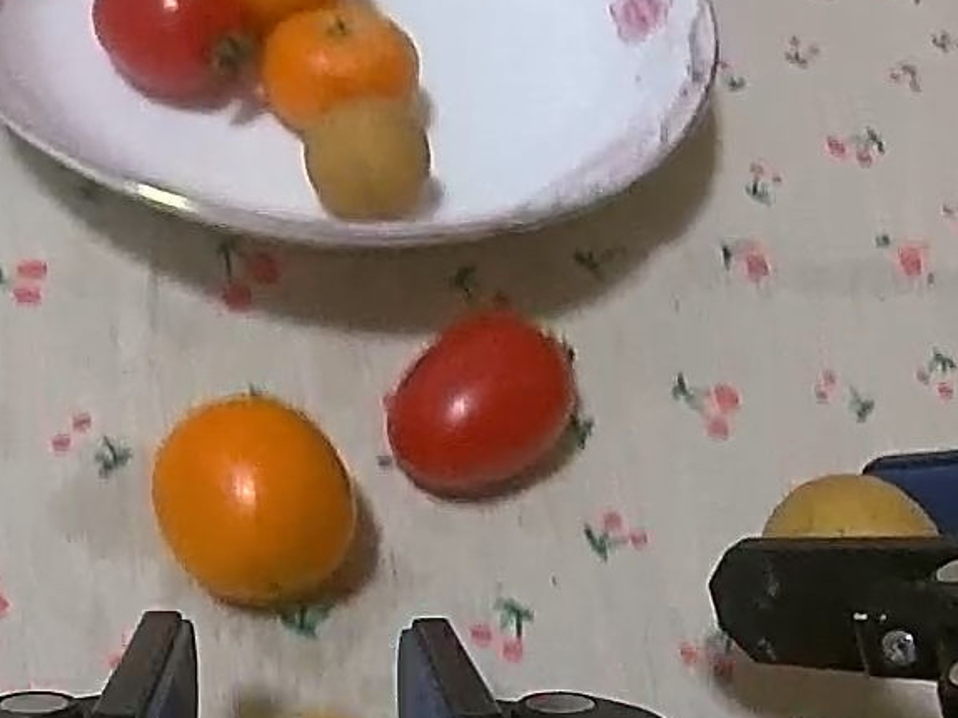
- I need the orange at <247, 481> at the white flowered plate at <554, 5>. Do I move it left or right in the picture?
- Right
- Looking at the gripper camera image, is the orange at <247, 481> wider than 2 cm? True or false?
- True
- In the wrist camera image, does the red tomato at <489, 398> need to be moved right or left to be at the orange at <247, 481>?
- Left
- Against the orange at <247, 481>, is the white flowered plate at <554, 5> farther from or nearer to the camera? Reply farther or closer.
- Farther
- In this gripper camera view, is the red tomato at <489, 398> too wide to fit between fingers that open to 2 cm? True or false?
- True
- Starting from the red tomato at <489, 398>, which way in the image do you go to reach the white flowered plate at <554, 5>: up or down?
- Up
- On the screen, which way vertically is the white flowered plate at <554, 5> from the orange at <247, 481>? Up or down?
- Up
